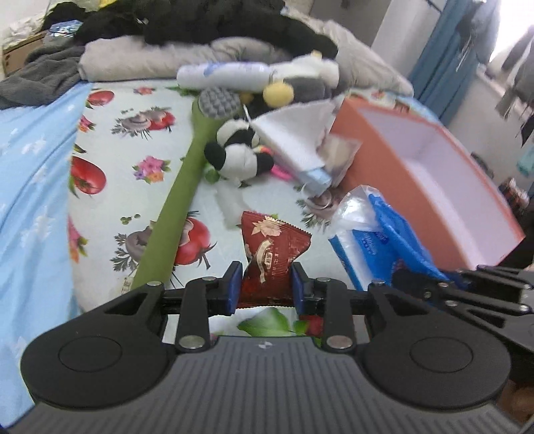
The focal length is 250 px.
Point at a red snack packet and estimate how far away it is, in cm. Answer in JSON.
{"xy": [271, 258], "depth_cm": 14.5}
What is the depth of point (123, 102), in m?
0.42
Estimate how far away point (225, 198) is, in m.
0.34
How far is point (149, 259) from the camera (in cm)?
23.3
